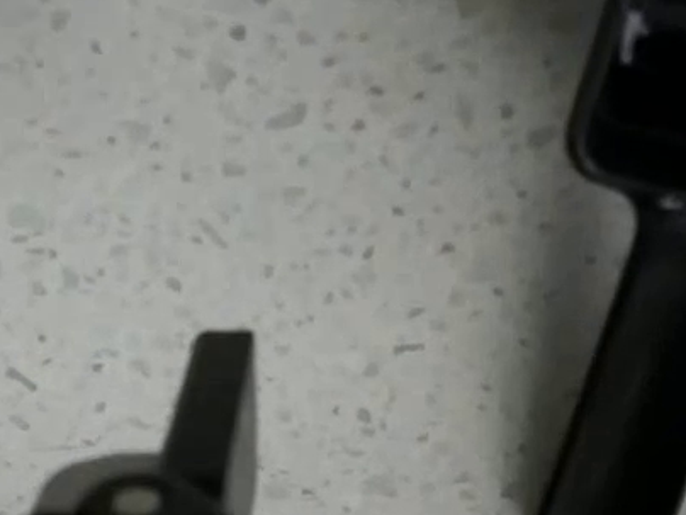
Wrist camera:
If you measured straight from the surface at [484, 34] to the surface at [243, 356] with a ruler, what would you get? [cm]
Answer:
They're about 5.9 centimeters apart.
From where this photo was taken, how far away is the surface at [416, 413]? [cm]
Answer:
Estimated at 21.6 centimeters.
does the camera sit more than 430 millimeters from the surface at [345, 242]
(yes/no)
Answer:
No.
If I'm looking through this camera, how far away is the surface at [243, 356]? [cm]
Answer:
Maybe 14.7 centimeters.
